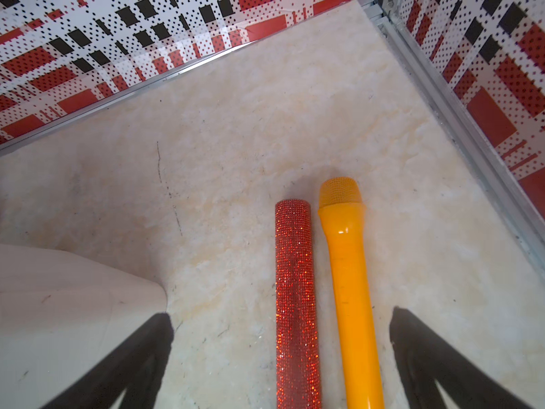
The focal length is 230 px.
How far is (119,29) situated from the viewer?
1.162ft

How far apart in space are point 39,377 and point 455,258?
357 millimetres

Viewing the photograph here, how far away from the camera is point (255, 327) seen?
250mm

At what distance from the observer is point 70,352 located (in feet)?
0.58

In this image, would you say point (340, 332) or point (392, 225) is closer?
point (340, 332)

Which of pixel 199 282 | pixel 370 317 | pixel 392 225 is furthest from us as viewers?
pixel 199 282

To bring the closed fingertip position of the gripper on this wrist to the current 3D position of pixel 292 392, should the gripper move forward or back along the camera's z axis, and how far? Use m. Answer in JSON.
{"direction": "forward", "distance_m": 0.101}

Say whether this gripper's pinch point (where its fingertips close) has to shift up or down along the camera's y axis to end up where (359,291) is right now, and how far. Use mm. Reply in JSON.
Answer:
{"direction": "down", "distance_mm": 27}

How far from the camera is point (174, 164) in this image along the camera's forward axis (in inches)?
13.15

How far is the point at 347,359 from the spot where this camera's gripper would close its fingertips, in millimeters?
151

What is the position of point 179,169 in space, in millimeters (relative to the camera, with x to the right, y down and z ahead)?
(-132, -47, 329)

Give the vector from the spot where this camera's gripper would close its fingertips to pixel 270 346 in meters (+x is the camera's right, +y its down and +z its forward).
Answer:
(-0.005, 0.089, 0.147)

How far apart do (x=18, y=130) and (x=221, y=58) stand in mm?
407

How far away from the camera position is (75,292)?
7.35 inches

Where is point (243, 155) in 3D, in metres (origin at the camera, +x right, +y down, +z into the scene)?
(-0.040, -0.064, 0.316)

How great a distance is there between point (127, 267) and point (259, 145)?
0.23 metres

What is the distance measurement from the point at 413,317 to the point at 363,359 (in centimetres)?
14.8

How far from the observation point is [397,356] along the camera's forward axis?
9.1cm

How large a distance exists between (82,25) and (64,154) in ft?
0.60

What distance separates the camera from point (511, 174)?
0.923 feet

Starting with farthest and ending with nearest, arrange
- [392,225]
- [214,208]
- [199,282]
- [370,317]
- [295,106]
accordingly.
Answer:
[295,106]
[214,208]
[199,282]
[392,225]
[370,317]

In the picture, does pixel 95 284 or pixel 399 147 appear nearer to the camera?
pixel 95 284

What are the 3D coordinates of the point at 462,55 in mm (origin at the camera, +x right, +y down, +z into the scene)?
(253, -186, 294)

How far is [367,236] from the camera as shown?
255 millimetres

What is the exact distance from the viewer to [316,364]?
0.681 feet

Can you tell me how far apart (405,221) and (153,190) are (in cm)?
32.6

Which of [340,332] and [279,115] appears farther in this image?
[279,115]
